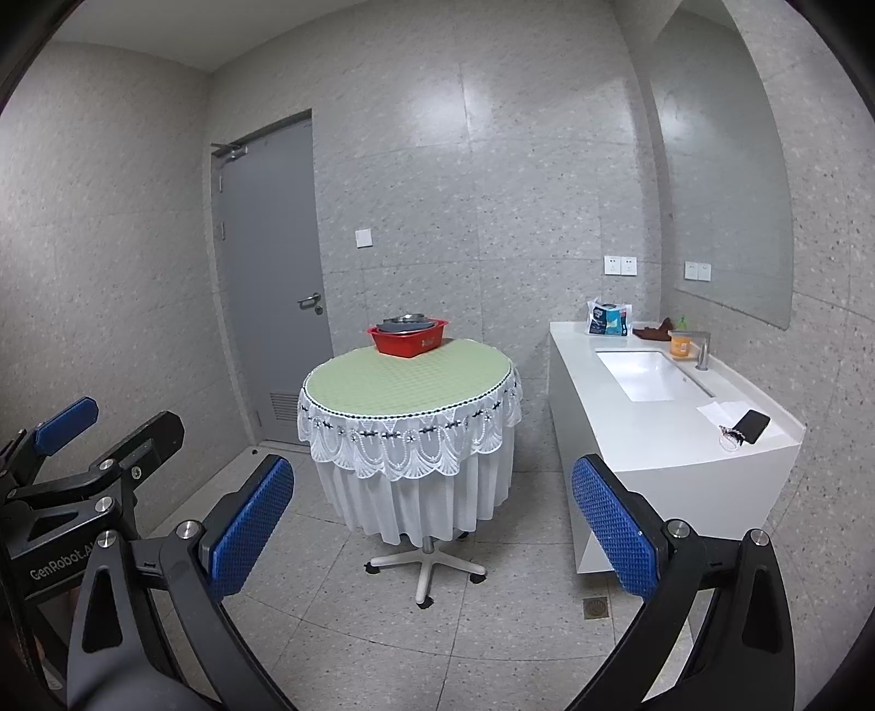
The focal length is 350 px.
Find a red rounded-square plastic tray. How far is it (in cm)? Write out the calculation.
Pixel: (393, 344)
Endpoints: (375, 344), (442, 335)
Size in pixels = √((442 - 375)² + (344 - 335)²) = 68 px
Real size ≈ 24.8 cm
Distance = focal length · real size / size in pixels = 350 · 24.8 / 68 = 127.6 cm
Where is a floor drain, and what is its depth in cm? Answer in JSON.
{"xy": [594, 606], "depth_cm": 106.2}
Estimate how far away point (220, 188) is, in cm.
210.2
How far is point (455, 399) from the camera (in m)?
0.87
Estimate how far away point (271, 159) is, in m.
1.93
